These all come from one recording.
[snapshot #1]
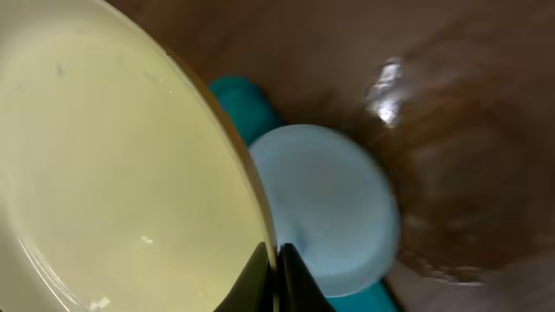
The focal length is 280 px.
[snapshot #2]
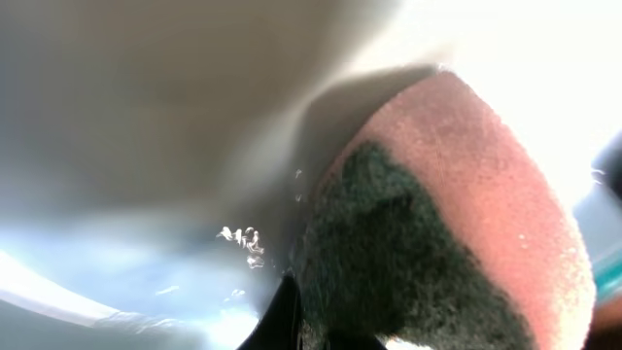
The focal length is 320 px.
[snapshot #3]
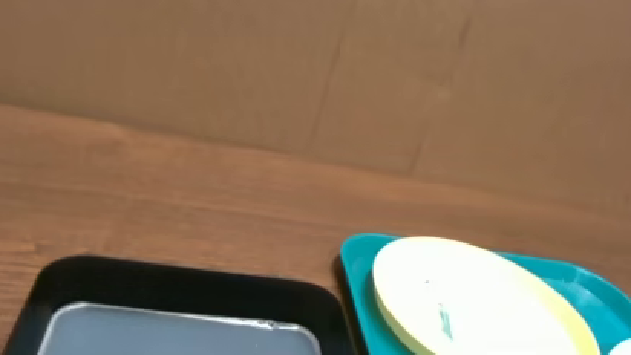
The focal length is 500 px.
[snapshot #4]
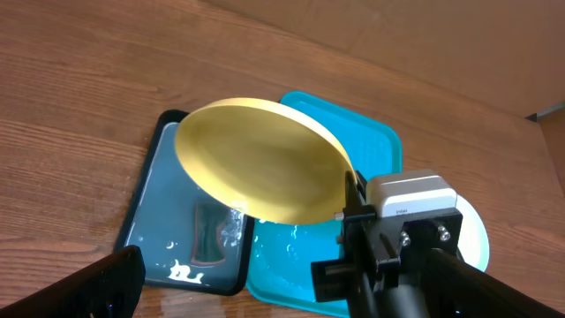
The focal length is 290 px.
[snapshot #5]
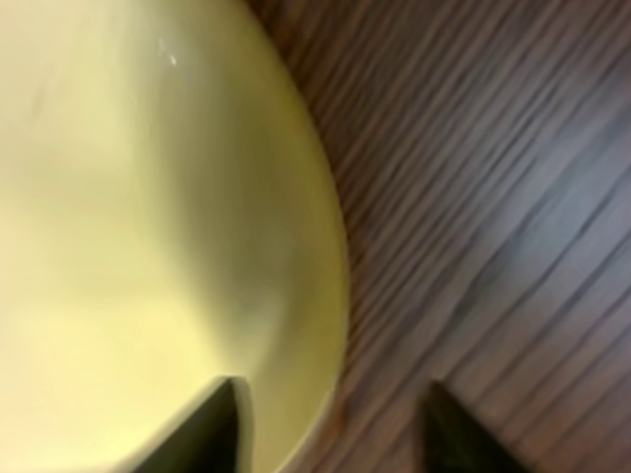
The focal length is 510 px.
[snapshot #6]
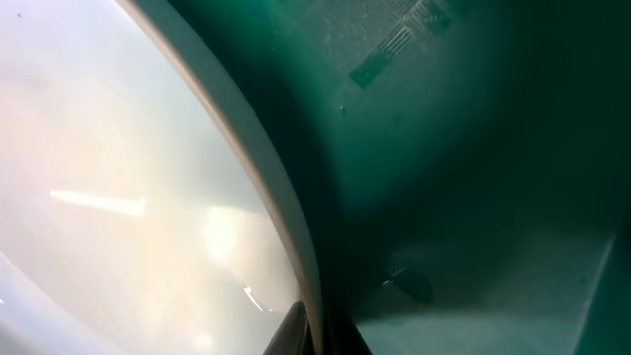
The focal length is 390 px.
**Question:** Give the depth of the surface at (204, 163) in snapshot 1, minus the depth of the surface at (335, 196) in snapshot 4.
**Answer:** -20.1 centimetres

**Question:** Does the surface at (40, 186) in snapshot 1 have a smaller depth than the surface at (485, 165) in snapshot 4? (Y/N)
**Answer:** Y

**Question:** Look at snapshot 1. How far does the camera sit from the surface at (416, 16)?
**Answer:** 26.6 centimetres

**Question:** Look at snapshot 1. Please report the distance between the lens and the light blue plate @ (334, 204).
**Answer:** 31.2 centimetres

